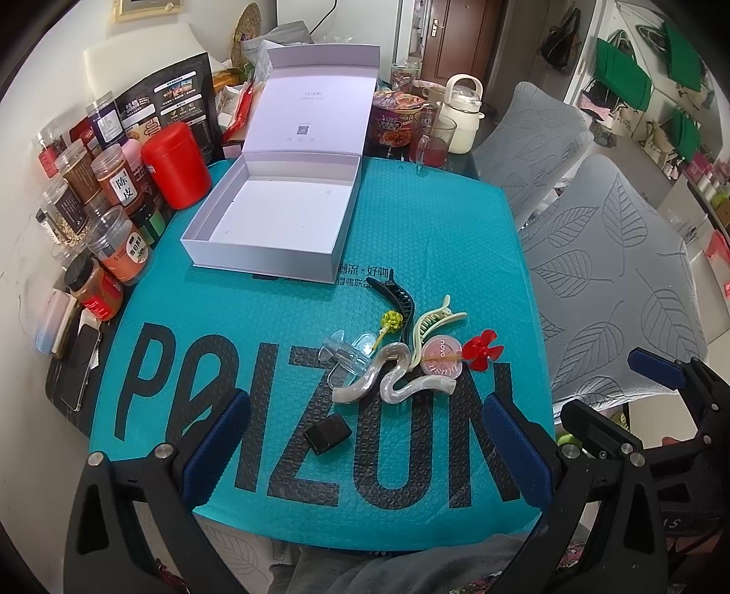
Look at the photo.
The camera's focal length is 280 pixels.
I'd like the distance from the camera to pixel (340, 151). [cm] About 41.1cm.
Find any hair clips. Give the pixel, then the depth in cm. (391, 389), 26.3cm
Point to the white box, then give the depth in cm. (273, 219), 40.8cm
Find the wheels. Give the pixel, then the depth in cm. Not in view.
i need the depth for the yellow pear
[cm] Not in the image.
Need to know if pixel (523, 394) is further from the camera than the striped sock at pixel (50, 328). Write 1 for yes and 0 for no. No striped sock visible.
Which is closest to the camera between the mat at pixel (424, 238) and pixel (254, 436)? Pixel (254, 436).
